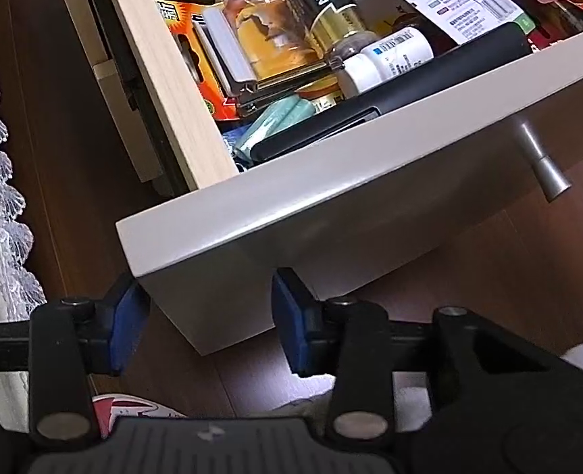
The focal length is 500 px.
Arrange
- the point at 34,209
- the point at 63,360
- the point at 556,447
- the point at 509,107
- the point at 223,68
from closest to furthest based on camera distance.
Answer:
the point at 556,447 → the point at 63,360 → the point at 509,107 → the point at 223,68 → the point at 34,209

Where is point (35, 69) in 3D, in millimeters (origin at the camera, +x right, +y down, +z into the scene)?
(-378, -243, 661)

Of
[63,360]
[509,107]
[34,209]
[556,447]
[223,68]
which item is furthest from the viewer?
[34,209]

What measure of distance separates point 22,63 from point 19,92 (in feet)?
0.182

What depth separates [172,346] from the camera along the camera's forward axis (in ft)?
1.872

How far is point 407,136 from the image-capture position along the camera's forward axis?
0.127m

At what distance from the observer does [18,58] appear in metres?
0.666

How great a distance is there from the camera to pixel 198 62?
0.240 metres

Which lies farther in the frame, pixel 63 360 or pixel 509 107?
pixel 509 107

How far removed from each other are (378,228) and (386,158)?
3.5 cm

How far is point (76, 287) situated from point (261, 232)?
51.3cm

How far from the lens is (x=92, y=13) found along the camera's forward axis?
0.296 meters

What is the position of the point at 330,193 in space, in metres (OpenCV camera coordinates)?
(0.009, -0.010, 0.122)

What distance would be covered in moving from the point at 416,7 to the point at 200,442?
0.230 m

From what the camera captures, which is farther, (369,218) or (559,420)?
(369,218)

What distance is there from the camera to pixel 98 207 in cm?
60.2

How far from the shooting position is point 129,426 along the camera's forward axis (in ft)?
0.207

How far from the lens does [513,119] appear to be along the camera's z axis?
135 mm

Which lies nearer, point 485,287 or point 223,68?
point 223,68

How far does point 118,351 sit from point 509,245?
0.625 meters

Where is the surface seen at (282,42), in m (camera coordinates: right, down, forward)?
(-0.003, -0.100, 0.253)

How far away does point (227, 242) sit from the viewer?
0.118 metres

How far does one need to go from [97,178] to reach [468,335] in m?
0.598
